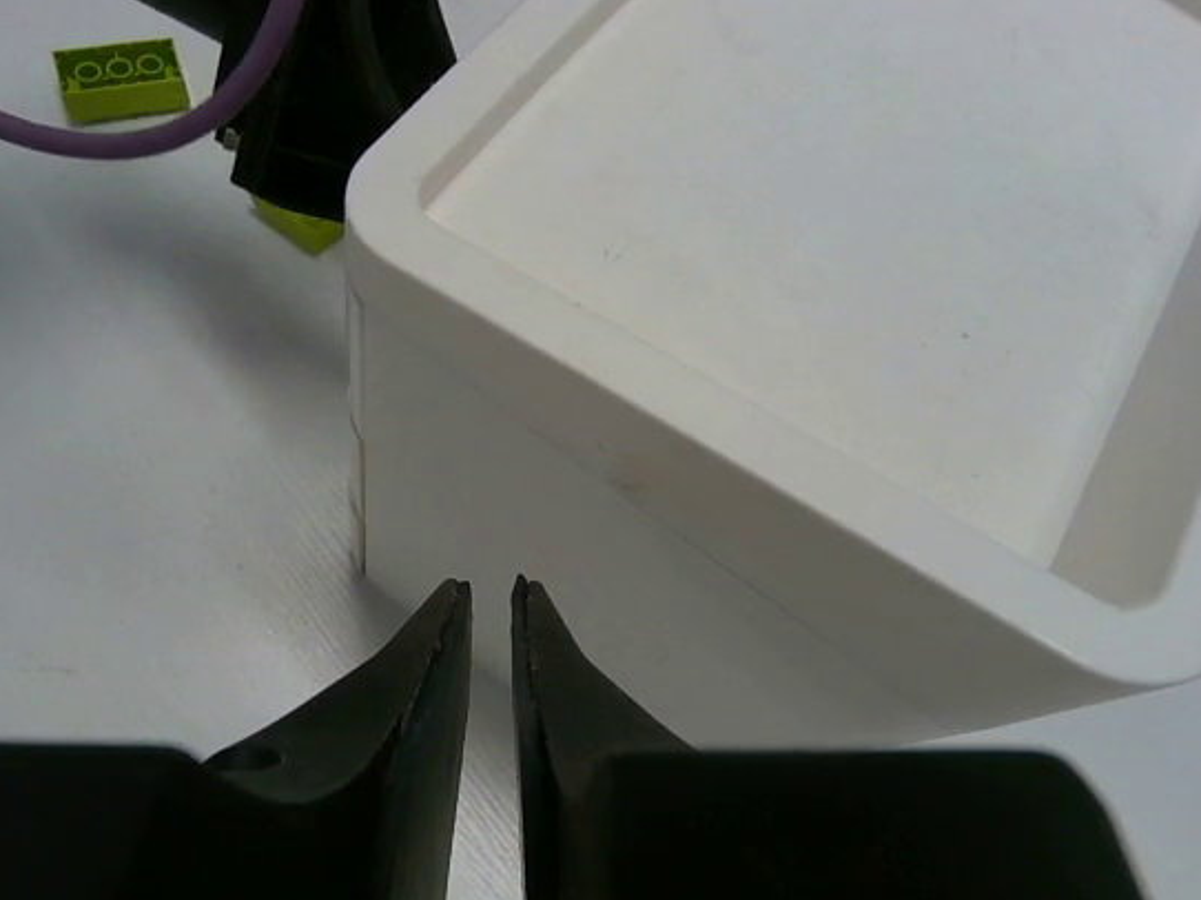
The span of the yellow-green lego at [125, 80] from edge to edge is 4.2 cm.
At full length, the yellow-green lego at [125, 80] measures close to 6.3 cm.
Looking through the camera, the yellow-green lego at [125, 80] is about 47.1 cm away.
